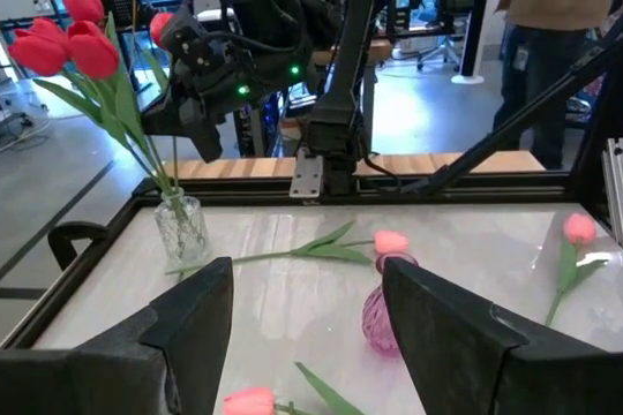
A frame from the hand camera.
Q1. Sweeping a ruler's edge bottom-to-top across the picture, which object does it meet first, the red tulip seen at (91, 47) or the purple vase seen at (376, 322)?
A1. the purple vase

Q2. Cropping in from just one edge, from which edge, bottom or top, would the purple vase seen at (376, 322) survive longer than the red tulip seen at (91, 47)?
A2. top

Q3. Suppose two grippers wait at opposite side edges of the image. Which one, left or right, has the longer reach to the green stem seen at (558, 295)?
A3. left

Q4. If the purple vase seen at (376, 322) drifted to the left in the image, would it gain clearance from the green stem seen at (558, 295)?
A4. yes

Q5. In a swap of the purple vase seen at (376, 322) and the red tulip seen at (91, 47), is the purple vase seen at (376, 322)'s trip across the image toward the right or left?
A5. left

